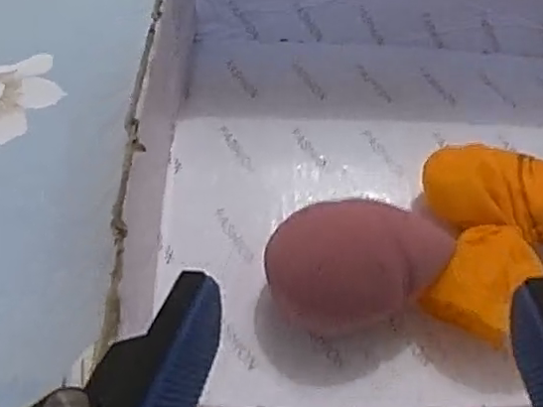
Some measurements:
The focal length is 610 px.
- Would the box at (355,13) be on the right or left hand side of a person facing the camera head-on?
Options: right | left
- left
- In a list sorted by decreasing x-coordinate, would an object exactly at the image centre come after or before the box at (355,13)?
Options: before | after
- after
